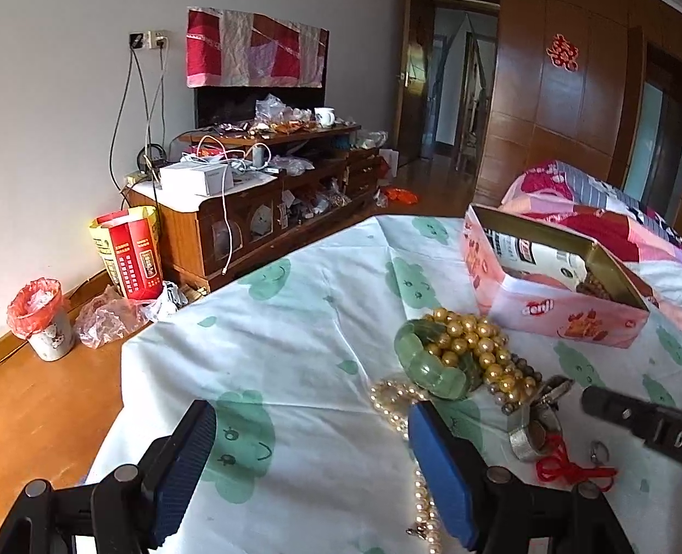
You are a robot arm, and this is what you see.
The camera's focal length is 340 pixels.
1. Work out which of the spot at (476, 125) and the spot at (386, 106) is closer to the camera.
spot at (386, 106)
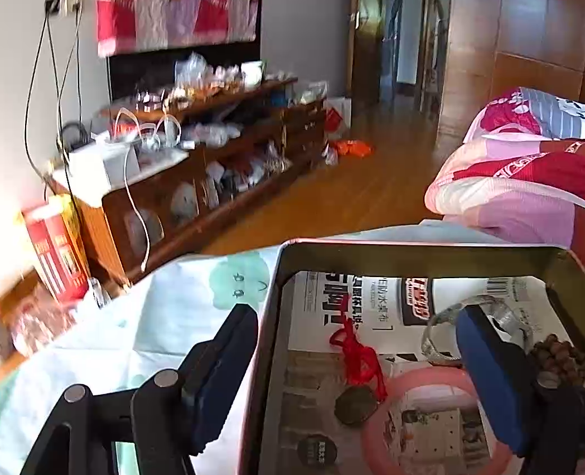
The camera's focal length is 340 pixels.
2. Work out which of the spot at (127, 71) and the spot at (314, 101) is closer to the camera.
spot at (127, 71)
